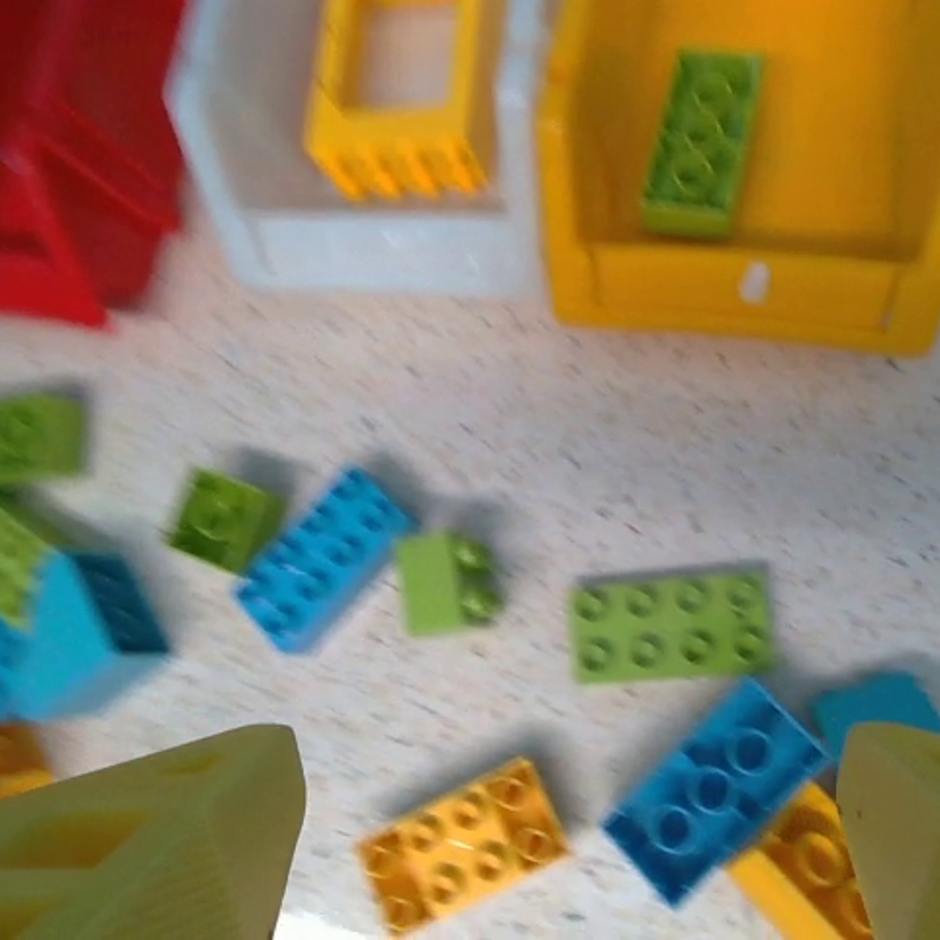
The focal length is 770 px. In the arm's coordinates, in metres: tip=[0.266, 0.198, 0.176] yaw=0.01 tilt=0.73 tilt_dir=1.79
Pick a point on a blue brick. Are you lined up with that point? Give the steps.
Blue brick: pixel (711, 784)
Where the gripper would land if it went straight down: (662, 708)
Error right in the image ≈ 0.016 m
Error up in the image ≈ -0.020 m
Image right, in the arm's axes = (cos(yaw), sin(yaw)) = (cos(0.01), sin(0.01)) = (1.000, 0.010)
Image up, in the arm's axes = (-sin(yaw), cos(yaw)) = (-0.010, 1.000)
Move = error right × image right + error up × image up = 0.016 × (1.000, 0.010) + (-0.020) × (-0.010, 1.000) = (0.016, -0.020) m
Goal = tip + move = (0.266, 0.198) + (0.016, -0.020) = (0.282, 0.178) m
Distance to move = √(0.016² + (-0.020)²) = 0.026 m
Lined up (within 0.02 m)? 0.026 ≥ 0.02, so no
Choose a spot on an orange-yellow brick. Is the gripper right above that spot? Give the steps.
Orange-yellow brick: pixel (463, 843)
Where the gripper would land if it went straight down: (662, 708)
Error right in the image ≈ -0.060 m
Error up in the image ≈ -0.039 m
Image right, in the arm's axes = (cos(yaw), sin(yaw)) = (cos(0.01), sin(0.01)) = (1.000, 0.010)
Image up, in the arm's axes = (-sin(yaw), cos(yaw)) = (-0.010, 1.000)
Move = error right × image right + error up × image up = -0.060 × (1.000, 0.010) + (-0.039) × (-0.010, 1.000) = (-0.060, -0.040) m
Goal = tip + move = (0.266, 0.198) + (-0.060, -0.040) = (0.206, 0.158) m
Distance to move = √((-0.060)² + (-0.040)²) = 0.072 m
Lined up (within 0.02 m)? 0.072 ≥ 0.02, so no
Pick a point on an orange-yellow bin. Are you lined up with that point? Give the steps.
Orange-yellow bin: pixel (633, 294)
Where the gripper would land if it went straight down: (662, 708)
Error right in the image ≈ -0.001 m
Error up in the image ≈ 0.129 m
Image right, in the arm's axes = (cos(yaw), sin(yaw)) = (cos(0.01), sin(0.01)) = (1.000, 0.010)
Image up, in the arm's axes = (-sin(yaw), cos(yaw)) = (-0.010, 1.000)
Move = error right × image right + error up × image up = -0.001 × (1.000, 0.010) + 0.129 × (-0.010, 1.000) = (-0.002, 0.129) m
Goal = tip + move = (0.266, 0.198) + (-0.002, 0.129) = (0.264, 0.327) m
Distance to move = √((-0.002)² + 0.129²) = 0.129 m
Lined up (within 0.02 m)? 0.129 ≥ 0.02, so no
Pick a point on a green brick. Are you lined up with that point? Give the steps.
Green brick: pixel (702, 134)
Where the gripper would land if it went straight down: (662, 708)
Error right in the image ≈ 0.024 m
Error up in the image ≈ 0.194 m
Image right, in the arm's axes = (cos(yaw), sin(yaw)) = (cos(0.01), sin(0.01)) = (1.000, 0.010)
Image up, in the arm's axes = (-sin(yaw), cos(yaw)) = (-0.010, 1.000)
Move = error right × image right + error up × image up = 0.024 × (1.000, 0.010) + 0.194 × (-0.010, 1.000) = (0.022, 0.194) m
Goal = tip + move = (0.266, 0.198) + (0.022, 0.194) = (0.288, 0.392) m
Distance to move = √(0.022² + 0.194²) = 0.195 m
Lined up (within 0.02 m)? 0.195 ≥ 0.02, so no
